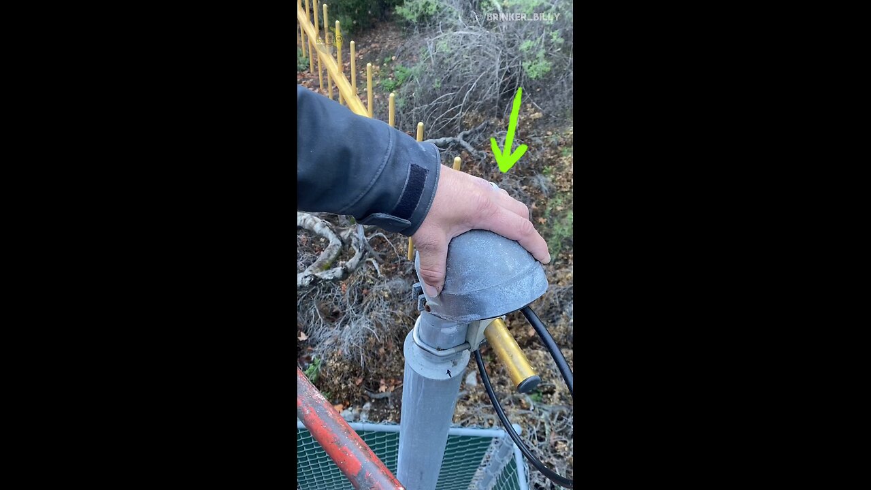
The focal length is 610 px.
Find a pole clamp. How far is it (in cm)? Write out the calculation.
Pixel: (469, 344)
Opposite edges: (417, 345), (504, 319)
Apparent size = sqrt((504 - 417)^2 + (345 - 319)^2) = 91 px
Real size: about 10.5 cm
Depth = focal length * real size / apparent size = 610 * 10.5 / 91 = 70.4 cm
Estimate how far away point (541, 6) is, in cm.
98.8
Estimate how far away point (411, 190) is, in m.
0.607
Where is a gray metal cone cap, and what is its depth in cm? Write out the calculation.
Pixel: (486, 278)
Opposite edges: (425, 292), (544, 267)
Apparent size = sqrt((544 - 425)^2 + (292 - 267)^2) = 122 px
Real size: about 12.4 cm
Depth = focal length * real size / apparent size = 610 * 12.4 / 122 = 62.0 cm
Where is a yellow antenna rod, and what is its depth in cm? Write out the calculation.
Pixel: (410, 241)
Opposite edges: (410, 259), (420, 123)
Apparent size = sqrt((420 - 410)^2 + (259 - 123)^2) = 136 px
Real size: about 18.3 cm
Depth = focal length * real size / apparent size = 610 * 18.3 / 136 = 82.1 cm
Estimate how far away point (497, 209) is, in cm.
63.2
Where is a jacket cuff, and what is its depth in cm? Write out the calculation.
Pixel: (412, 194)
Opposite edges: (391, 230), (437, 148)
Apparent size = sqrt((437 - 391)^2 + (230 - 148)^2) = 94 px
Real size: about 9.5 cm
Depth = focal length * real size / apparent size = 610 * 9.5 / 94 = 61.6 cm
